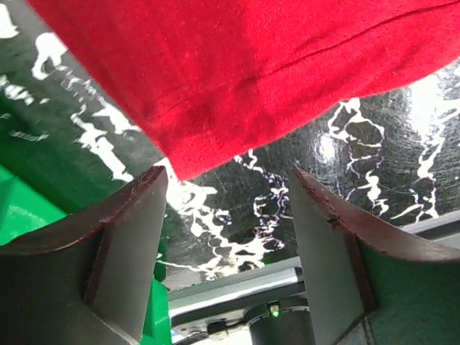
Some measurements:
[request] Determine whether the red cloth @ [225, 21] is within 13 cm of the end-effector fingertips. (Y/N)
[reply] Y
